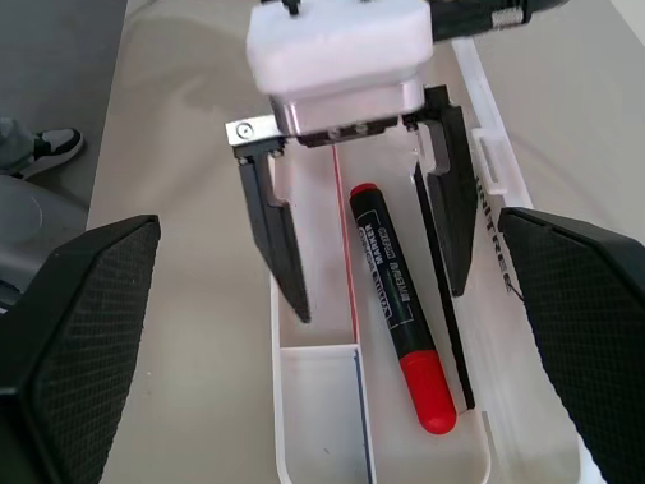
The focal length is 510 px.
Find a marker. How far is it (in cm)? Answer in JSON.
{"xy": [395, 285], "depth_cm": 24.8}
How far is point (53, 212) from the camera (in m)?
0.45
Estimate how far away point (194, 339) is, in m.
0.24
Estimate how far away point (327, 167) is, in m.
0.30
